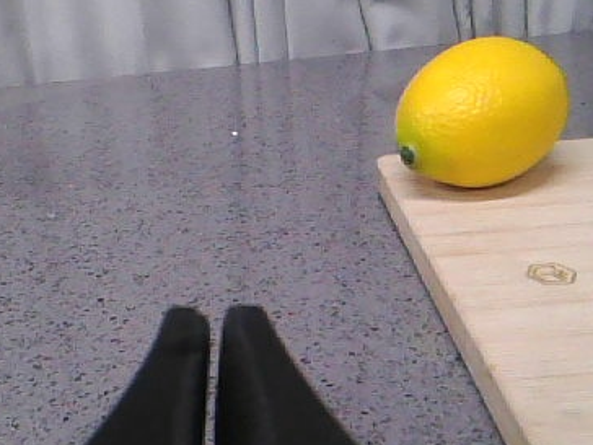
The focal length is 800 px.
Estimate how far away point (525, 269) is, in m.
0.306
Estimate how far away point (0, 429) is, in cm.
27.6
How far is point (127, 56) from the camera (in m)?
0.743
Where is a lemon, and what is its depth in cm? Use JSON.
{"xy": [481, 110], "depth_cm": 35.0}
